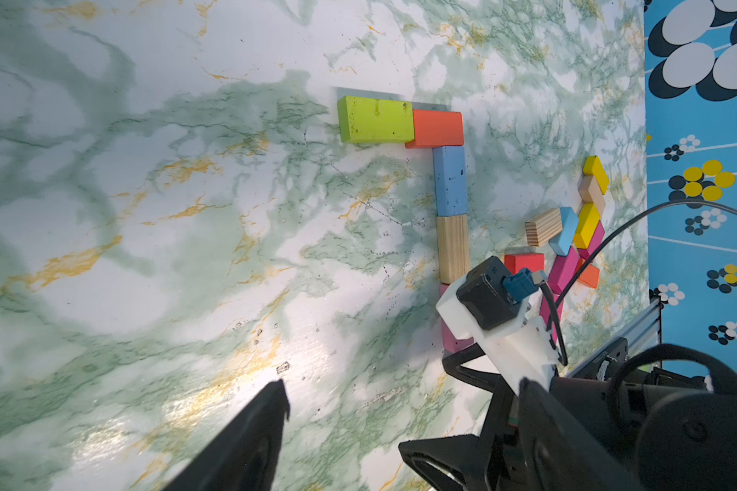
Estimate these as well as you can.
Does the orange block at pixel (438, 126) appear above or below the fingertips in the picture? above
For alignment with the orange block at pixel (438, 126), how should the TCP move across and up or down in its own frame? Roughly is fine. 0.04 m right; 0.04 m up
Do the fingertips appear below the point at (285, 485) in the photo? no
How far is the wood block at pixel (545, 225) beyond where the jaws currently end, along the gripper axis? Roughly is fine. 0.28 m
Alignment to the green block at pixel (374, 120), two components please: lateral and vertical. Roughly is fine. 0.02 m left; 0.05 m up
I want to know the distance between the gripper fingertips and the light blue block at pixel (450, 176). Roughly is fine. 0.22 m
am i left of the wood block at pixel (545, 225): yes
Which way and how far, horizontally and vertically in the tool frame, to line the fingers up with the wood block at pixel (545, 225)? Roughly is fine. 0.18 m right; 0.09 m down
